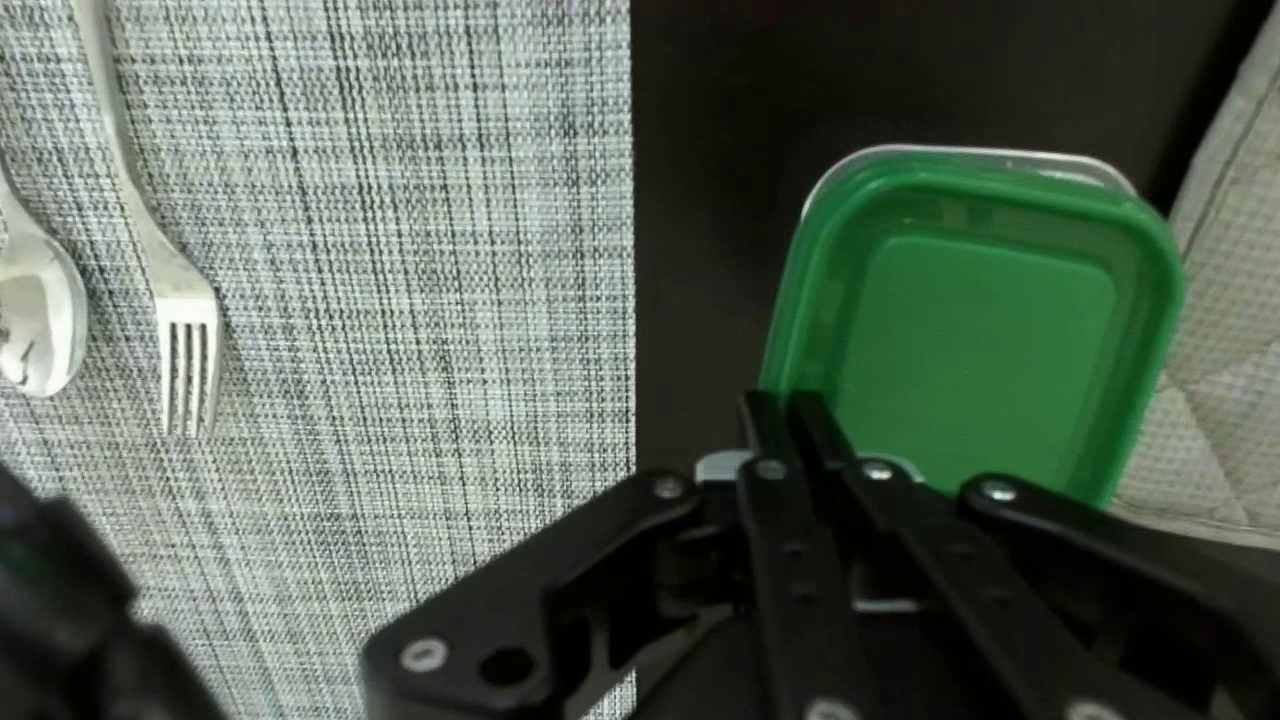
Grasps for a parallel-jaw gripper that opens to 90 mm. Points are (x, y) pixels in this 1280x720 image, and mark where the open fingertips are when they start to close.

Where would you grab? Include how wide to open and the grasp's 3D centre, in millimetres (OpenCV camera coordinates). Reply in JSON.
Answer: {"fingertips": [[97, 167], [196, 173]], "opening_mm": 31, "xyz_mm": [-153, -59, 226]}

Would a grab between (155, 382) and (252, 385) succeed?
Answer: Yes

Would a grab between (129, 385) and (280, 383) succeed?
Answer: Yes

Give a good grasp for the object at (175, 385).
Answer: [[156, 373], [244, 369]]

